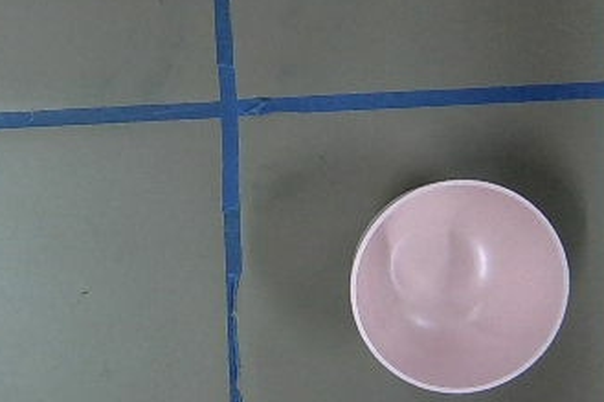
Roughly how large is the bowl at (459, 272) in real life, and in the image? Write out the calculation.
Real size ≈ 11.9 cm
Opposite edges: (351, 286), (568, 286)
Size in the image = 568 − 351 = 217 px
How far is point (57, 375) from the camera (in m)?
0.538
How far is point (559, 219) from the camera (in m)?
0.527
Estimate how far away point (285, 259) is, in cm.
53.0
